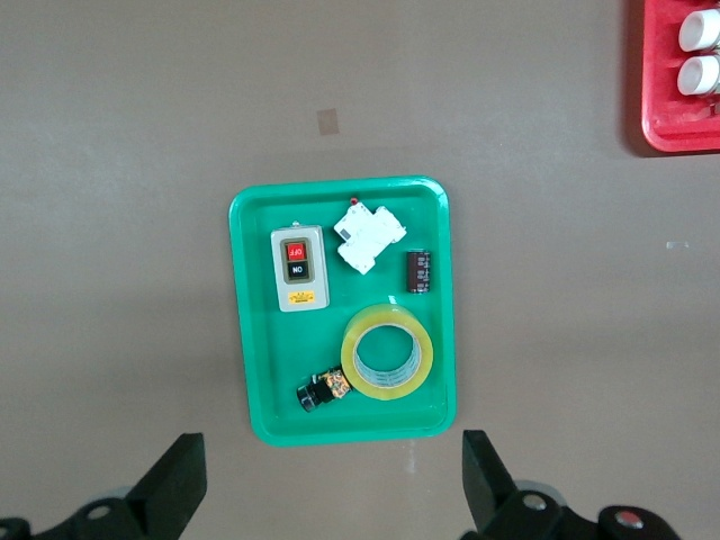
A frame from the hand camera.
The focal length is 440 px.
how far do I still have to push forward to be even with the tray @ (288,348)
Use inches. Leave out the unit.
15.9
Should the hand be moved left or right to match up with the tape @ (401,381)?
right
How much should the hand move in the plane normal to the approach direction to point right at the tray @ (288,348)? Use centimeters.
8.9 to the left, then 6.9 down
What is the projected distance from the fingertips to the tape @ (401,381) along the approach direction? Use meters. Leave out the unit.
0.366
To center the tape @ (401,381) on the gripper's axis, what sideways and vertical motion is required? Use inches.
2.2 to the right, then 4.0 down
